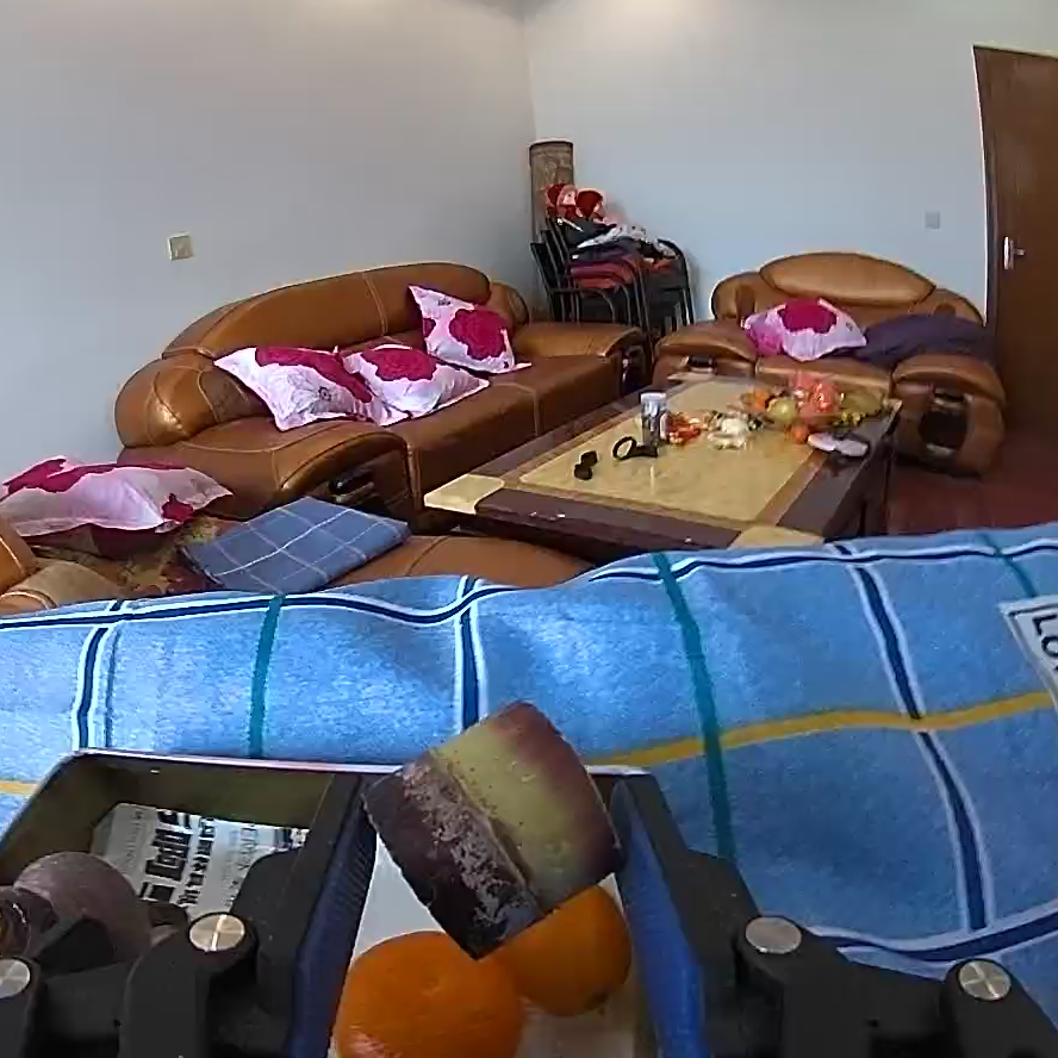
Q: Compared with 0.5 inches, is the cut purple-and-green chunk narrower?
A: No
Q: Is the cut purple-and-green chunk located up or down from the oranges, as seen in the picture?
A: Up
